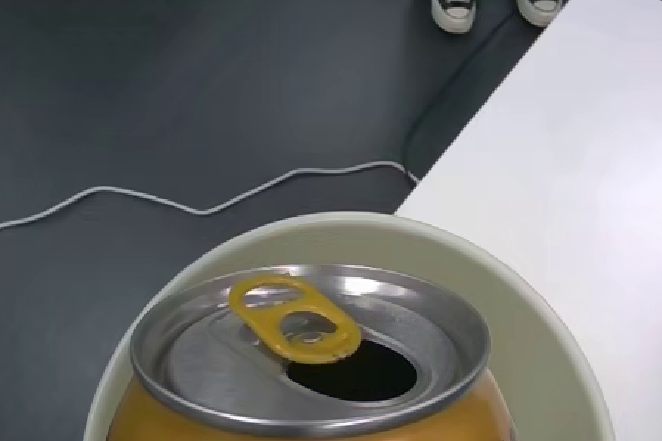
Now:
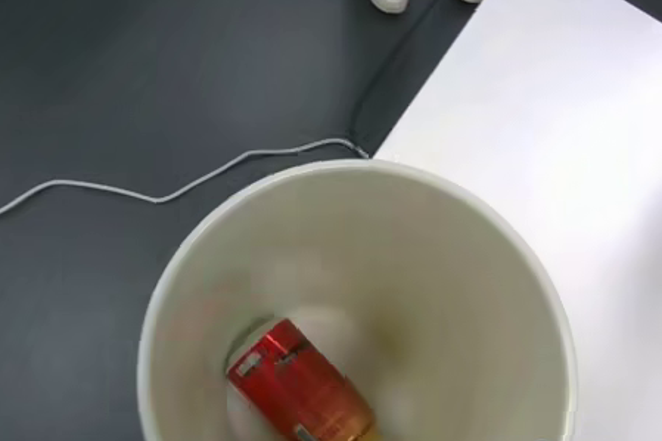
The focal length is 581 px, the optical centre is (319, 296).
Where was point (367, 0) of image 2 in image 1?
[431, 20]
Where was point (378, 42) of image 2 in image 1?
[439, 63]
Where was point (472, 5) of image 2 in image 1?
[541, 27]
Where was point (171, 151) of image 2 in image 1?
[219, 163]
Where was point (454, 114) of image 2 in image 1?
[506, 149]
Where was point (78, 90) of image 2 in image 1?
[133, 98]
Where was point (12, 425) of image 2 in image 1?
[38, 428]
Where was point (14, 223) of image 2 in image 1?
[58, 226]
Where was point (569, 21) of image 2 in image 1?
[645, 52]
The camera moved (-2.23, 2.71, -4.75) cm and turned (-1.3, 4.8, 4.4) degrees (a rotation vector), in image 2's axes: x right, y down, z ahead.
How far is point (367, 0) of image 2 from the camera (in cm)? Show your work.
Match in image 1: (431, 20)
Lens distortion: small
Without the rotation = (431, 20) rotated by (1.3, -4.8, -4.4) degrees = (360, 1)
Parallax in x = 360 − 367 = -7 px, too small to triangulate
Estimated depth ≈ 157.6 cm
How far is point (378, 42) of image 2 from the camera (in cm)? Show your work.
Match in image 1: (439, 63)
Lens distortion: small
Without the rotation = (439, 63) rotated by (1.3, -4.8, -4.4) degrees = (371, 44)
Parallax in x = 371 − 378 = -7 px, too small to triangulate
Estimated depth ≈ 154.4 cm
